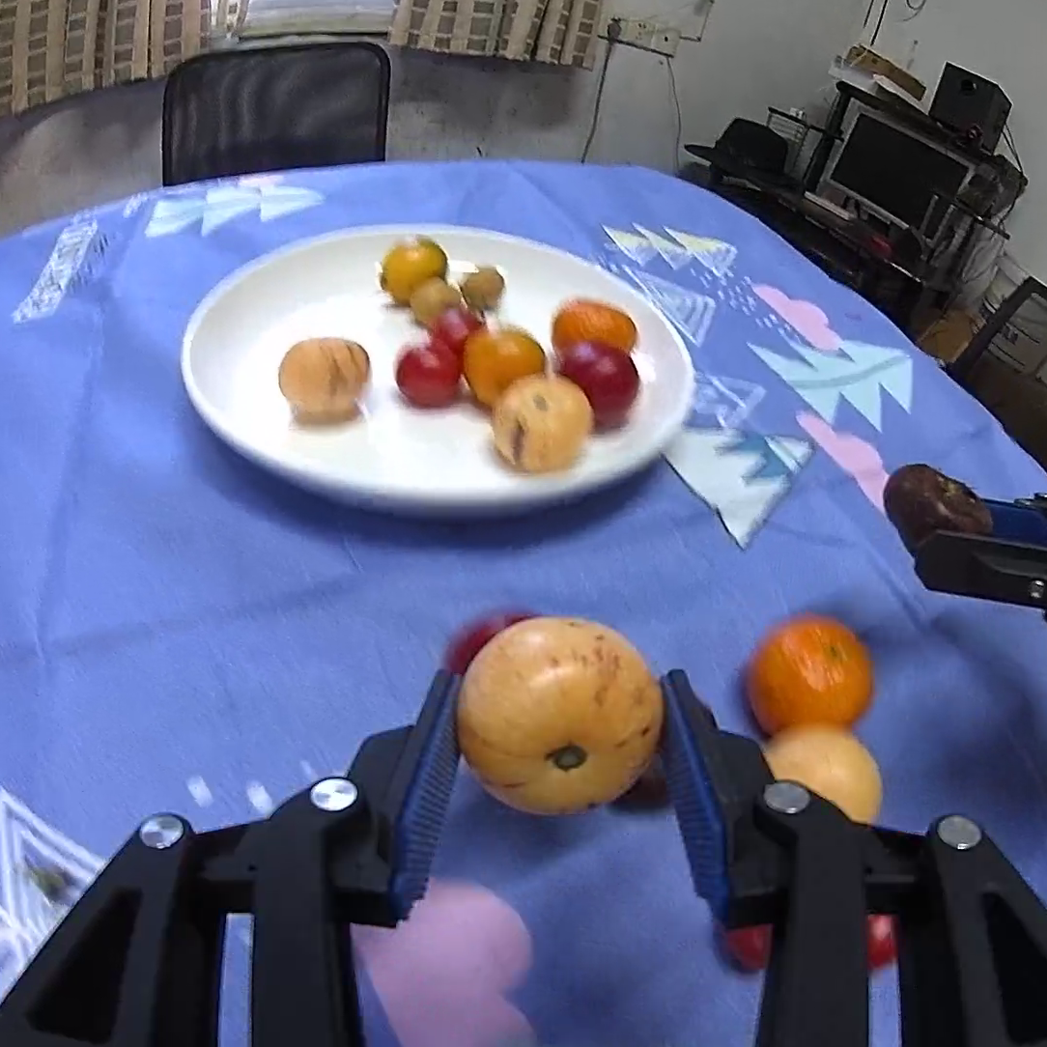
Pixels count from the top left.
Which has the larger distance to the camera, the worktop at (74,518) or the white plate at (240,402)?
the white plate
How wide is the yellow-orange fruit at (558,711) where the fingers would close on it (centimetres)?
~3.9 centimetres
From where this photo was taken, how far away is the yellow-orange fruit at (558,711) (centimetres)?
~9.9 centimetres
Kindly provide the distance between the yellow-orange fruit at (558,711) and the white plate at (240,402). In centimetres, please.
~22.1 centimetres
